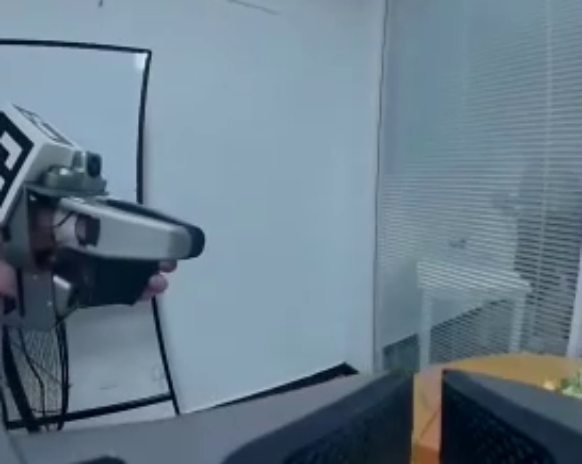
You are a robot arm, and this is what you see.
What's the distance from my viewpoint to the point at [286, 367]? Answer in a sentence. The point at [286, 367] lies at roughly 6.3 ft from the camera.
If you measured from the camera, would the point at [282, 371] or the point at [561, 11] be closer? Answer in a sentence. Between the point at [282, 371] and the point at [561, 11], the one more in the foreground is the point at [561, 11].
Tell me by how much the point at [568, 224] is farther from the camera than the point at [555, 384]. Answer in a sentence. Subtracting the depth of the point at [555, 384] from that of the point at [568, 224] gives 1.0 ft.
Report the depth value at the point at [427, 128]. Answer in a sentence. In camera coordinates, the point at [427, 128] has a depth of 4.4 ft.
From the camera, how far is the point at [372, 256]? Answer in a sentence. The point at [372, 256] is at a depth of 5.8 ft.
